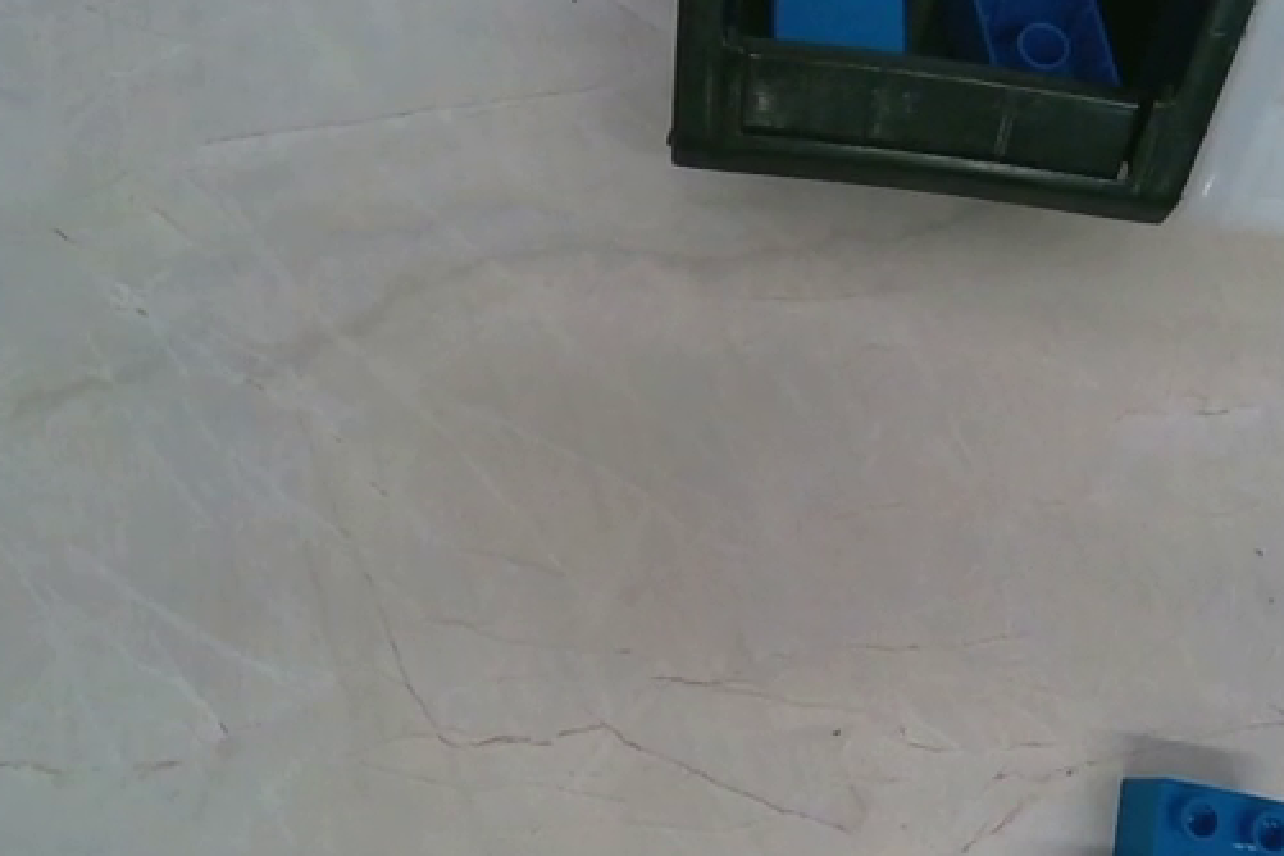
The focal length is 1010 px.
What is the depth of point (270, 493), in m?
0.230
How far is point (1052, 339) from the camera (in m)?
0.259
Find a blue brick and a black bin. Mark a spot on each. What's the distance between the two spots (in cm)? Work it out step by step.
Blue brick: at (862, 19), depth ≈ 23.4 cm
Black bin: at (918, 121), depth ≈ 22.3 cm
Difference across the image ≈ 3.1 cm
Depth difference = 23.4 - 22.3 = 1.1 cm
Straight-line distance = √(difference across the image² + depth difference²) = √(3.1² + 1.1²) = 3.3 cm
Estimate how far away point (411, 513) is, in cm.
23.3
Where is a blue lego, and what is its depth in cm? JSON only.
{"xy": [1203, 852], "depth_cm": 21.5}
